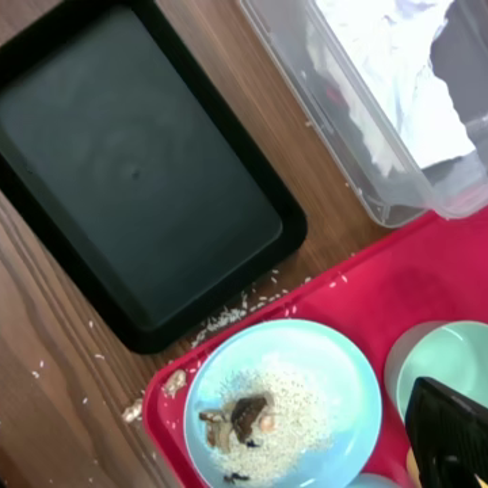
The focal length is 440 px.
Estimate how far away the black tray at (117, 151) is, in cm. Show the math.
True span ≈ 29.9 cm
Edges: (27, 30), (229, 299)
Span in pixels = √((229 − 27)² + (299 − 30)²) = 336 px
Distance = focal length × true span ÷ span in pixels = 440 × 29.9 ÷ 336 = 39.2 cm
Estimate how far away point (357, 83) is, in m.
0.302
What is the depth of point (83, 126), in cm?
39.4
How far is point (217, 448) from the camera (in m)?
0.417
